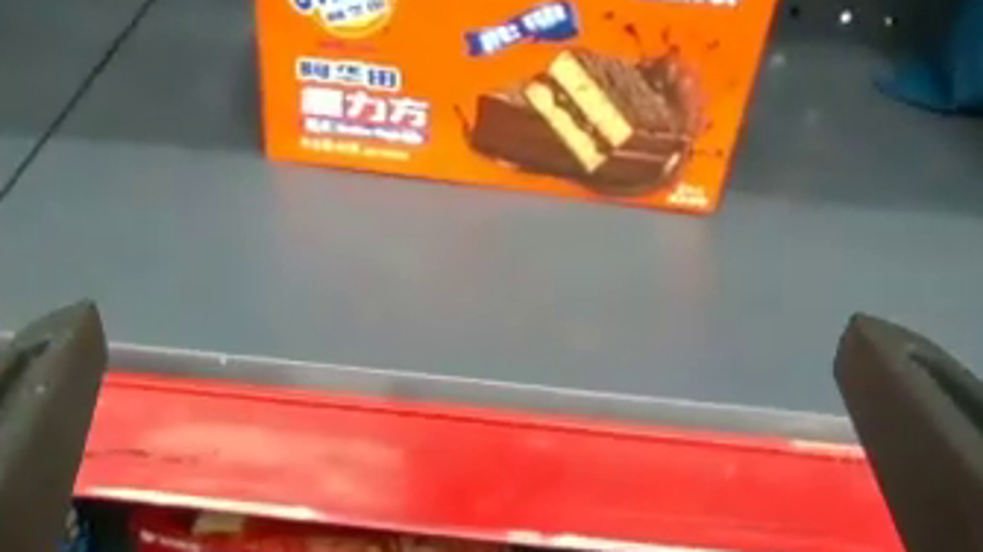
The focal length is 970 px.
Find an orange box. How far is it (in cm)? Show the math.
Pixel: (514, 27)
Opposite edges: (255, 14), (758, 61)
Apparent size = sqrt((758 - 255)**2 + (61 - 14)**2) = 505 px
True size ~ 17.2 cm
Distance from the camera = focal length * true size / apparent size = 970 * 17.2 / 505 = 33.0 cm
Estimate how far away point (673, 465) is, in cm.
27.9
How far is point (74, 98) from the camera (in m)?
0.413
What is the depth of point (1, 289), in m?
0.312
